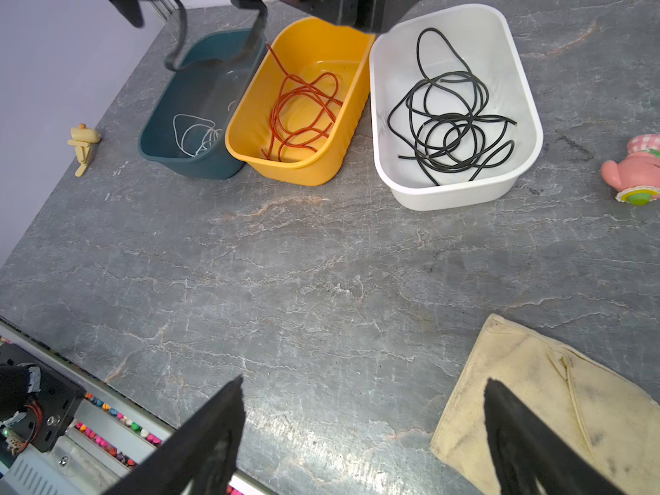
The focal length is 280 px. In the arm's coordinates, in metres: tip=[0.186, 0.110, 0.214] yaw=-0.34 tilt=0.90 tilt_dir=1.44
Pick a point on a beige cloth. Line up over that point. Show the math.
Beige cloth: pixel (605, 407)
Going straight down, the gripper lands at: (411, 376)
Error right in the picture: about 0.154 m
Error up in the picture: about -0.021 m
Picture right, in the arm's axes = (cos(yaw), sin(yaw)) = (cos(-0.34), sin(-0.34)) = (0.943, -0.333)
Picture up, in the arm's axes = (-sin(yaw), cos(yaw)) = (0.333, 0.943)
Move = error right * picture right + error up * picture up = 0.154 * (0.943, -0.333) + (-0.021) * (0.333, 0.943) = (0.138, -0.071) m
New position = tip + move = (0.186, 0.110) + (0.138, -0.071) = (0.324, 0.039) m
Distance to move = sqrt(0.138^2 + (-0.071)^2) = 0.155 m
Lined up already (within 0.02 m)? 0.155 >= 0.02, so no
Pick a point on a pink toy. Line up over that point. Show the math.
Pink toy: pixel (639, 169)
Going straight down, the gripper lands at: (411, 376)
Error right in the picture: about 0.225 m
Error up in the picture: about 0.164 m
Picture right, in the arm's axes = (cos(yaw), sin(yaw)) = (cos(-0.34), sin(-0.34)) = (0.943, -0.333)
Picture up, in the arm's axes = (-sin(yaw), cos(yaw)) = (0.333, 0.943)
Move = error right * picture right + error up * picture up = 0.225 * (0.943, -0.333) + 0.164 * (0.333, 0.943) = (0.267, 0.080) m
New position = tip + move = (0.186, 0.110) + (0.267, 0.080) = (0.453, 0.190) m
Distance to move = sqrt(0.267^2 + 0.080^2) = 0.279 m
Lined up already (within 0.02 m)? 0.279 >= 0.02, so no
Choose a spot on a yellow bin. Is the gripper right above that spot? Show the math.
Yellow bin: pixel (305, 169)
Going straight down, the gripper lands at: (411, 376)
Error right in the picture: about -0.107 m
Error up in the picture: about 0.212 m
Picture right, in the arm's axes = (cos(yaw), sin(yaw)) = (cos(-0.34), sin(-0.34)) = (0.943, -0.333)
Picture up, in the arm's axes = (-sin(yaw), cos(yaw)) = (0.333, 0.943)
Move = error right * picture right + error up * picture up = -0.107 * (0.943, -0.333) + 0.212 * (0.333, 0.943) = (-0.030, 0.236) m
New position = tip + move = (0.186, 0.110) + (-0.030, 0.236) = (0.156, 0.346) m
Distance to move = sqrt((-0.030)^2 + 0.236^2) = 0.238 m
Lined up (within 0.02 m)? 0.238 >= 0.02, so no
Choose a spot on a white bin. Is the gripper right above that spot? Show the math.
White bin: pixel (446, 195)
Going straight down, the gripper lands at: (411, 376)
Error right in the picture: about 0.051 m
Error up in the picture: about 0.156 m
Picture right, in the arm's axes = (cos(yaw), sin(yaw)) = (cos(-0.34), sin(-0.34)) = (0.943, -0.333)
Picture up, in the arm's axes = (-sin(yaw), cos(yaw)) = (0.333, 0.943)
Move = error right * picture right + error up * picture up = 0.051 * (0.943, -0.333) + 0.156 * (0.333, 0.943) = (0.100, 0.130) m
New position = tip + move = (0.186, 0.110) + (0.100, 0.130) = (0.286, 0.240) m
Distance to move = sqrt(0.100^2 + 0.130^2) = 0.164 m
Lined up (within 0.02 m)? 0.164 >= 0.02, so no
